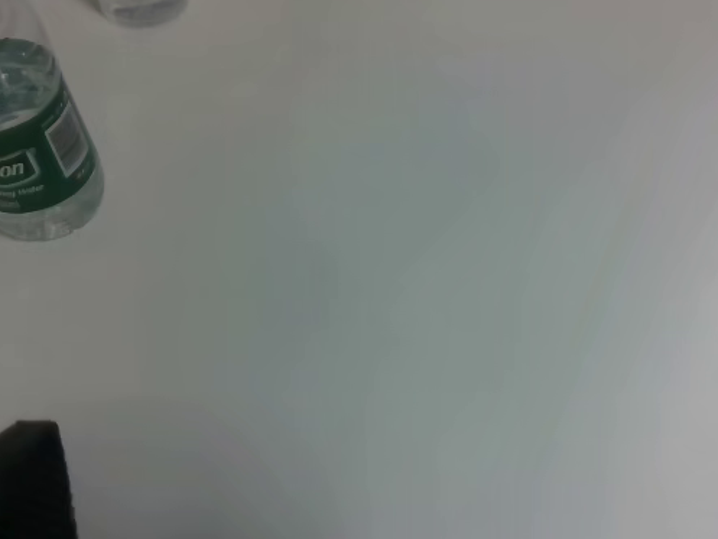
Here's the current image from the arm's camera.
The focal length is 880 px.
Is the surface at (x=104, y=166) nearer the camera than the bottle located at (x=9, y=146), or is it the reverse? Answer in a sentence.
The bottle located at (x=9, y=146) is closer.
For this photo, is the surface at (x=204, y=32) or the surface at (x=692, y=324) closer to the camera? Answer in a sentence.
The surface at (x=692, y=324) is closer to the camera.
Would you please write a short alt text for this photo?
A clear bottle with a green label stands at the left of a mostly empty, pale surface, with part of another clear object at the top edge.
ok so the surface at (x=513, y=531) and the surface at (x=103, y=268), which one is further away from the camera in this shot
Answer in a sentence.
It would be the surface at (x=103, y=268).
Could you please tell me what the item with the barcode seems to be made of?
It seems to be made of clear plastic, with a green printed label around it.
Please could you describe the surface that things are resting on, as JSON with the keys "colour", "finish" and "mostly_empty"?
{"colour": "whitish grey", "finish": "smooth", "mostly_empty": true}
